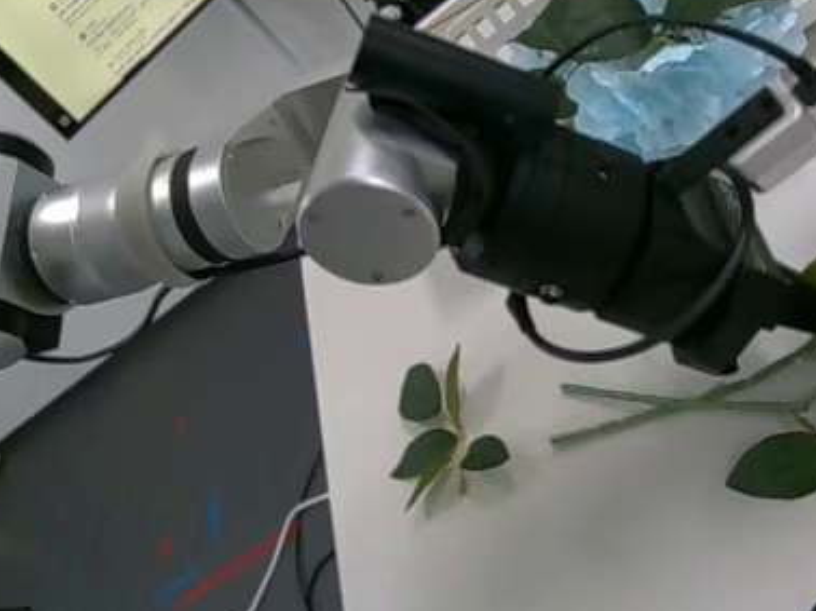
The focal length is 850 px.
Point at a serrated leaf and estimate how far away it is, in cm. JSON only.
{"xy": [791, 465], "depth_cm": 43.6}
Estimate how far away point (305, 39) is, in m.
2.473
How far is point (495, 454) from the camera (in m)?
0.547
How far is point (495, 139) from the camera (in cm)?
39.6
